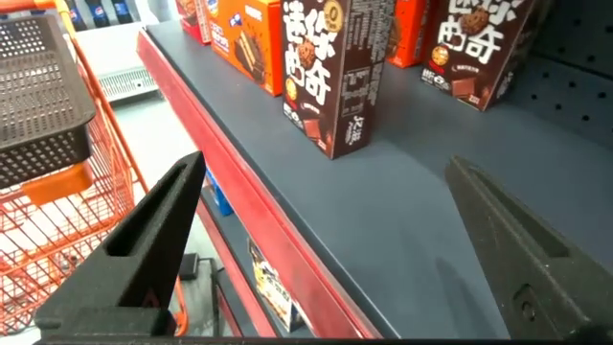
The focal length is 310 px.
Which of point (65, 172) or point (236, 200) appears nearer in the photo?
point (236, 200)

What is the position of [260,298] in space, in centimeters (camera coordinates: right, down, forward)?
(-8.4, 23.1, 56.2)

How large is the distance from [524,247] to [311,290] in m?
0.174

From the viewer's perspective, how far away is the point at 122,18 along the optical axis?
1604 mm

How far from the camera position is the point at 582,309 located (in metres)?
0.065

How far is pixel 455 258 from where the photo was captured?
230mm

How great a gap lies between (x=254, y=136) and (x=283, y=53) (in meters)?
0.089

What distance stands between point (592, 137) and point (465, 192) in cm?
33.5

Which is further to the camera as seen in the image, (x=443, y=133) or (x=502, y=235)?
(x=443, y=133)

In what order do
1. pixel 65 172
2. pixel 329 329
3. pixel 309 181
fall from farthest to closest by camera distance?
pixel 65 172
pixel 309 181
pixel 329 329

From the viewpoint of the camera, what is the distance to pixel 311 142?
0.322m

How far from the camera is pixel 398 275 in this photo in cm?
21.9

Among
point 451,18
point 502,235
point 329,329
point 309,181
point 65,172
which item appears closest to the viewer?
point 502,235

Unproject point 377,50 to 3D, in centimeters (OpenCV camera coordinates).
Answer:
(6.1, -10.3, 26.5)

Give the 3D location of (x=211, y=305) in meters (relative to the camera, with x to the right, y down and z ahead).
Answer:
(-0.310, 0.437, 1.009)

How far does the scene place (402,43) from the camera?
0.431 m

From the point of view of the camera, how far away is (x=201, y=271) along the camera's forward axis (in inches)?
42.49

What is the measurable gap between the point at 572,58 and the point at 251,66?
1.158 feet

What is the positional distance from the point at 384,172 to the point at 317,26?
14.0cm

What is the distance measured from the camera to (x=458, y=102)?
1.245ft

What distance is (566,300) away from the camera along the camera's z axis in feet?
0.221

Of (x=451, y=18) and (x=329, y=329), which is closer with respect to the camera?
(x=329, y=329)

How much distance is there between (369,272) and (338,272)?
0.022 m
